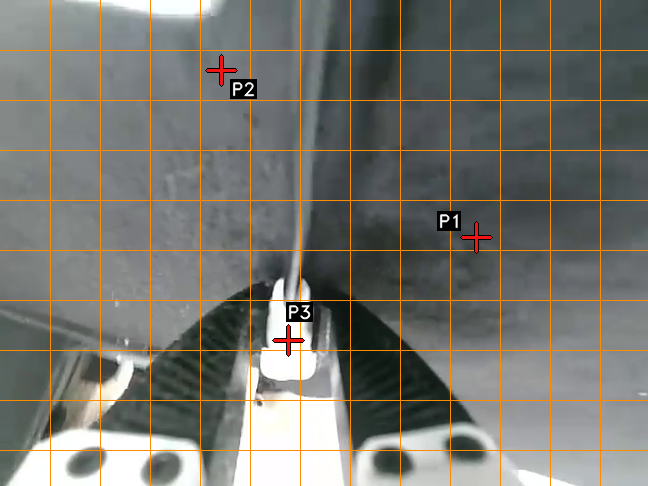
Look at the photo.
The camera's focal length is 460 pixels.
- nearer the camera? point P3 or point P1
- point P1
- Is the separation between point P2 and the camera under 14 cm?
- yes
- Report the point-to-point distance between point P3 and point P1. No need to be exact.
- about 6 cm
